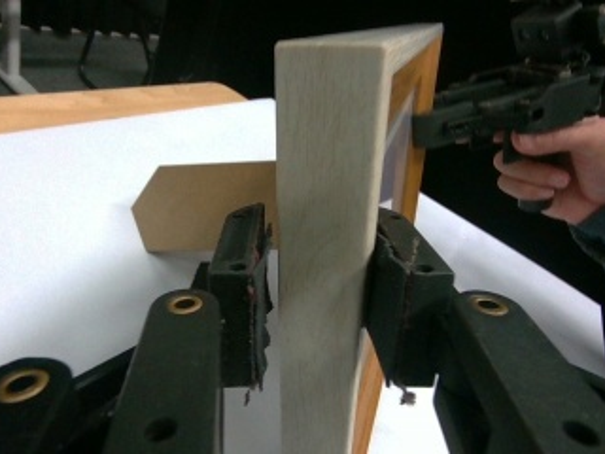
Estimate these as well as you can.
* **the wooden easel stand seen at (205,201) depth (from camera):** 249 millimetres
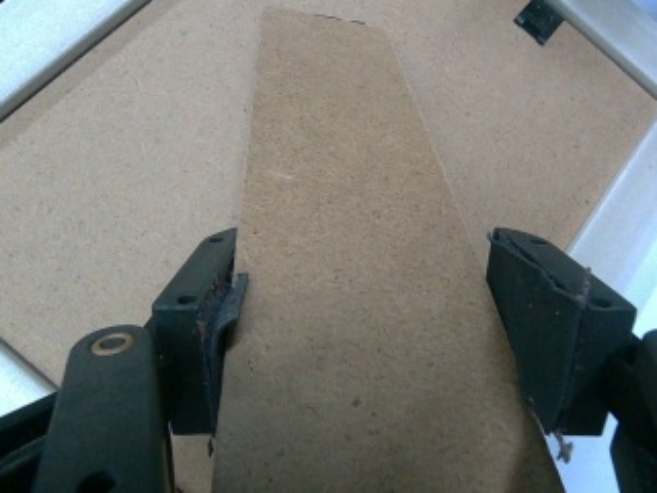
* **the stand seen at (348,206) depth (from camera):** 104 millimetres
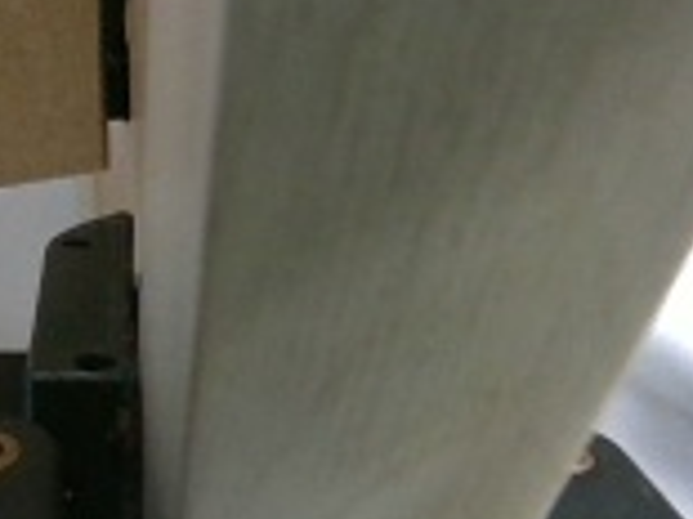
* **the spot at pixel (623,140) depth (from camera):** 48 millimetres
